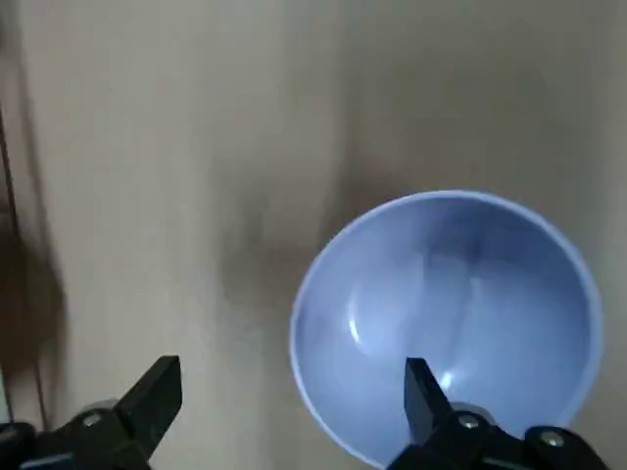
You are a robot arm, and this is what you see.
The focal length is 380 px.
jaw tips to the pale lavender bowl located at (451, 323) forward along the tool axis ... 6.3 centimeters.
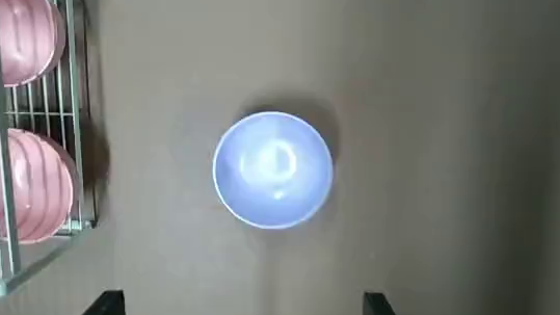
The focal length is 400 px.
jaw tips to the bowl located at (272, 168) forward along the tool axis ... 35.7 centimeters.
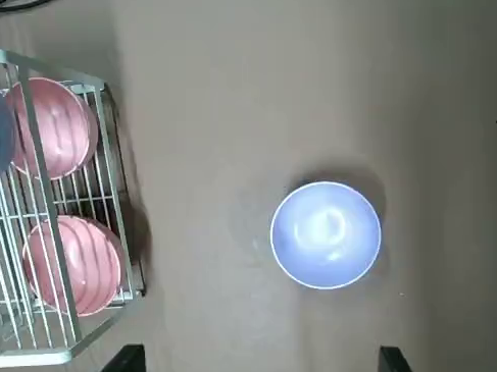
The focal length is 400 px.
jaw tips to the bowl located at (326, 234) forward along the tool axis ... 38.2 centimeters.
